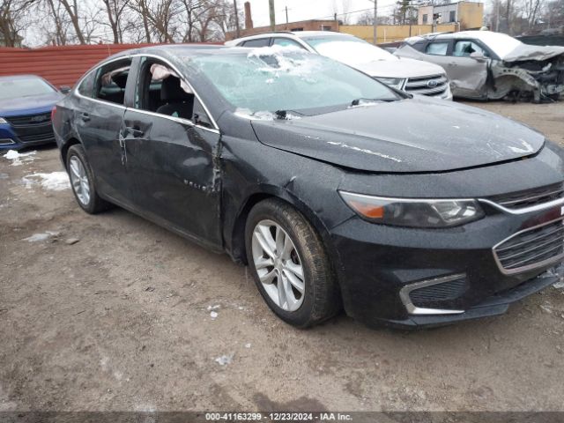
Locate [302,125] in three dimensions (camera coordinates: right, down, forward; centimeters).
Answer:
(12, -50, 271)

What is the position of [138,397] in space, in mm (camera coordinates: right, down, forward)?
(-703, 915, 2305)

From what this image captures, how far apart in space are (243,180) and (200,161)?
1.48 ft

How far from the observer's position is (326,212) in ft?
7.52

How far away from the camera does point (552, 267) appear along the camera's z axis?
246 centimetres

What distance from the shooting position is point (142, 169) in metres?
3.61

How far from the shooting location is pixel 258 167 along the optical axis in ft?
8.66

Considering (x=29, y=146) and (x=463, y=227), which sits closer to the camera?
(x=463, y=227)

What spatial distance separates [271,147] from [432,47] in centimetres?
1061

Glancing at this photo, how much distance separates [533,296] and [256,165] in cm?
191

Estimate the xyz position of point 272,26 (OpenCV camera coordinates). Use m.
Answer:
(-0.40, -8.03, 20.42)

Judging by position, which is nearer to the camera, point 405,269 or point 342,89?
point 405,269

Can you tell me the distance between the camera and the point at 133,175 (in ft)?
12.3

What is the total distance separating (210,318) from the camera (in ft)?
9.64

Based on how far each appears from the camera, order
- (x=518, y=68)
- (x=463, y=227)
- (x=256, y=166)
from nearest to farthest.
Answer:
(x=463, y=227), (x=256, y=166), (x=518, y=68)

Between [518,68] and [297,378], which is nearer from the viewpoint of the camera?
[297,378]

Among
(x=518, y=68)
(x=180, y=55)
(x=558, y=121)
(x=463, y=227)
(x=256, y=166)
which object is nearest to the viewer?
(x=463, y=227)

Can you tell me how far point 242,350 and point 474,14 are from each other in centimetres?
6331

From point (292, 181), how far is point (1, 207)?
14.8 ft

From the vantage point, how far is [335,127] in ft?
8.77

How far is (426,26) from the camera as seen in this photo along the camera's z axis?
2133 inches

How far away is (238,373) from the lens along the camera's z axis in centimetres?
244

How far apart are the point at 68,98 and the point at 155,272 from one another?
2471 mm
